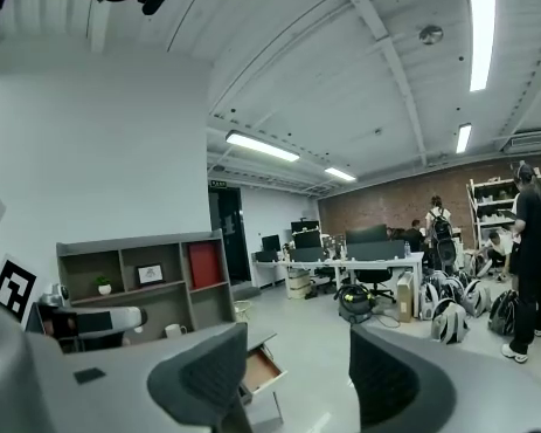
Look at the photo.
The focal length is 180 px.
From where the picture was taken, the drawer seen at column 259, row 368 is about 28.2 in away.
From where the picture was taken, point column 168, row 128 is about 44.8 in away.
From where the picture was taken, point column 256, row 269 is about 178.7 in away.
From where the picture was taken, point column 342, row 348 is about 57.0 in away.
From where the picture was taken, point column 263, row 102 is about 83.8 in away.
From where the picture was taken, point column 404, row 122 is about 93.4 in away.
